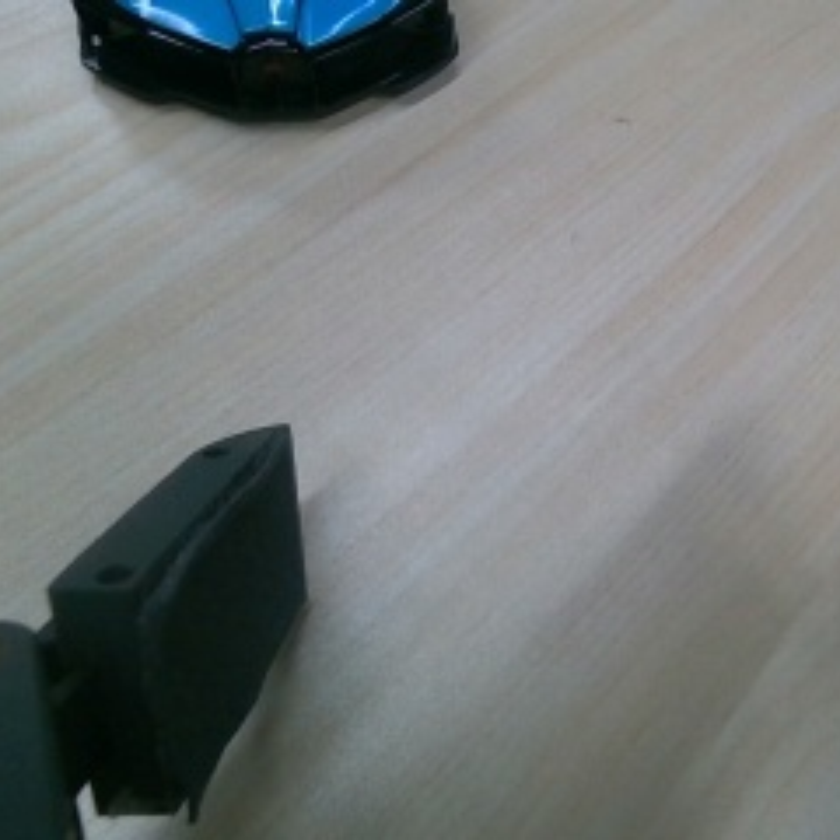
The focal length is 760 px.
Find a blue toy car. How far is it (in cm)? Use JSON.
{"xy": [239, 57], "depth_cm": 12.7}
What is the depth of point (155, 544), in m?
0.066
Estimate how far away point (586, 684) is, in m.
0.106
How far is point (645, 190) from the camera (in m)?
0.145
